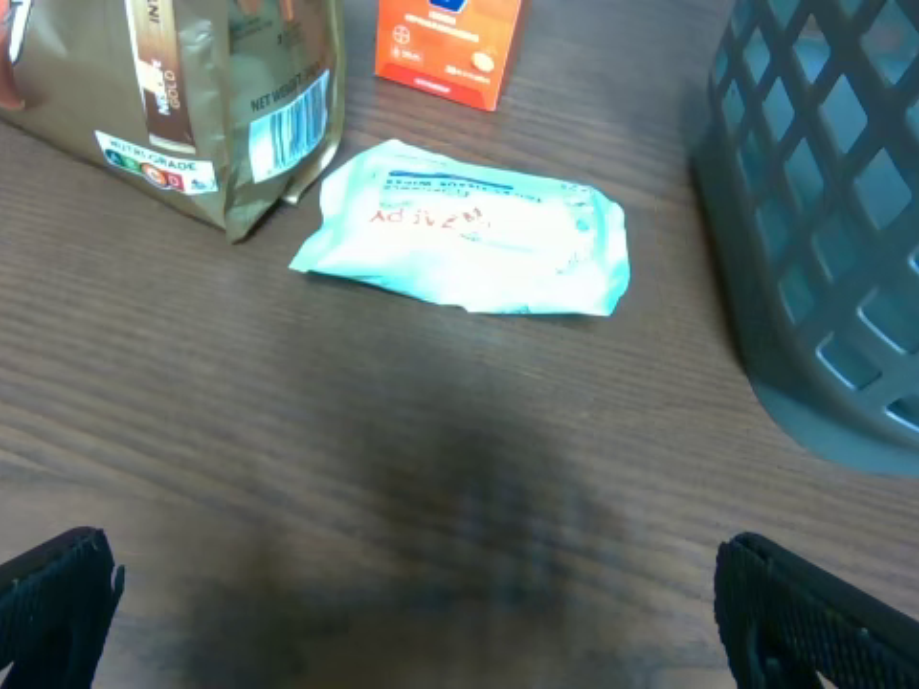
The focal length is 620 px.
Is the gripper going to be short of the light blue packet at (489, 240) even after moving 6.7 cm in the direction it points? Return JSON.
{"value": true}
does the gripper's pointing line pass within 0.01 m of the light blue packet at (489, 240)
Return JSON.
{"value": false}
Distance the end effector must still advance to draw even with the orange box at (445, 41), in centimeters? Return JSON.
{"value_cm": 26.6}
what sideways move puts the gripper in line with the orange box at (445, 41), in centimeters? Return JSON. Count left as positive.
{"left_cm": -1.5}
